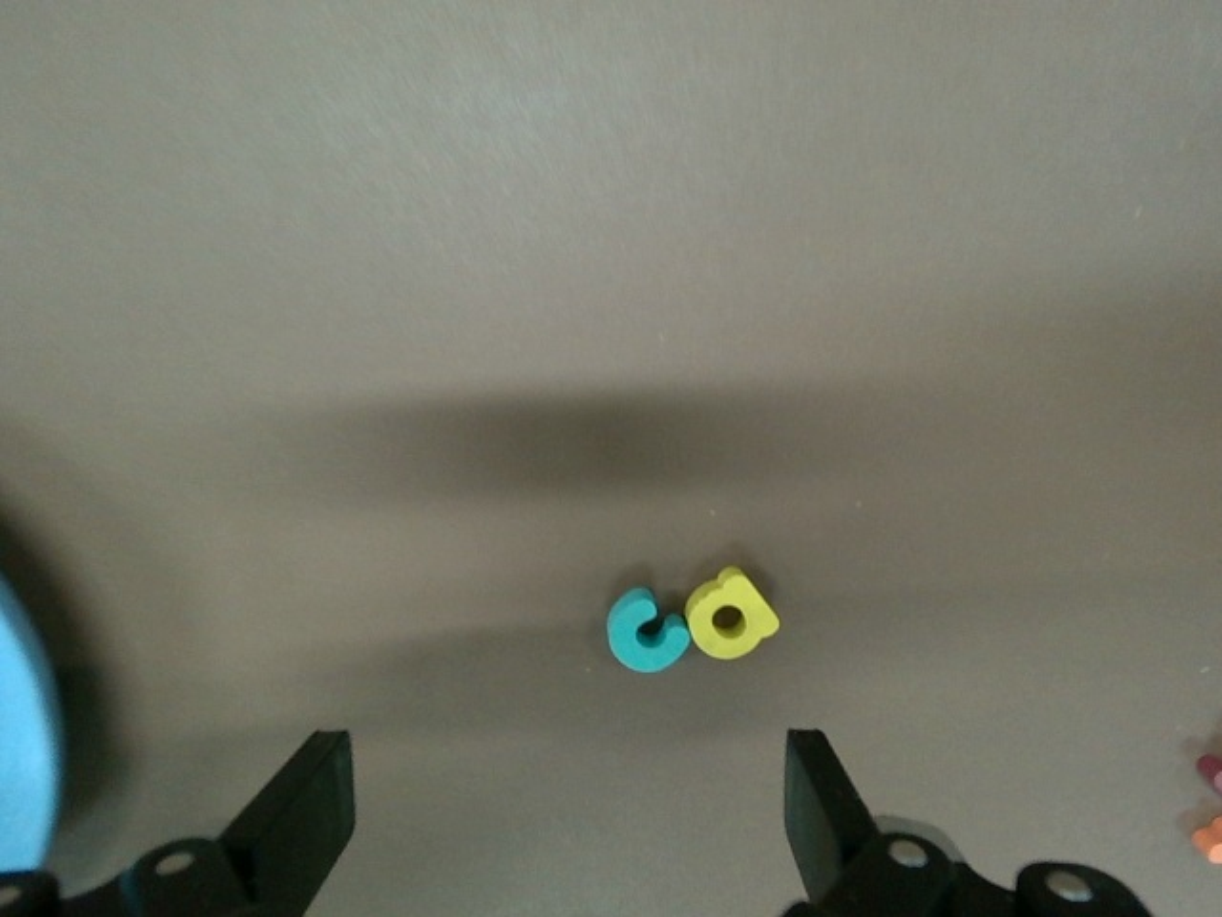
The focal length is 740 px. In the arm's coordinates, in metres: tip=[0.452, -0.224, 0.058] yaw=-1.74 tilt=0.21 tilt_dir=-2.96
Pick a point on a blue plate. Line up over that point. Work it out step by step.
Blue plate: pixel (31, 749)
Going straight down, the gripper lands at: (566, 608)
Offset right in the image ≈ -0.143 m
Offset up in the image ≈ -0.018 m
Image right, in the arm's axes = (cos(yaw), sin(yaw)) = (cos(-1.74), sin(-1.74)) = (-0.168, -0.986)
Image up, in the arm's axes = (-sin(yaw), cos(yaw)) = (0.986, -0.168)
Move = offset right · image right + offset up · image up = -0.143 · (-0.168, -0.986) + (-0.018) · (0.986, -0.168) = (0.006, 0.144) m
New position = tip + move = (0.452, -0.224) + (0.006, 0.144) = (0.458, -0.080) m
Distance to move = √(0.006² + 0.144²) = 0.144 m
Lined up already (within 0.02 m)? 0.144 ≥ 0.02, so no
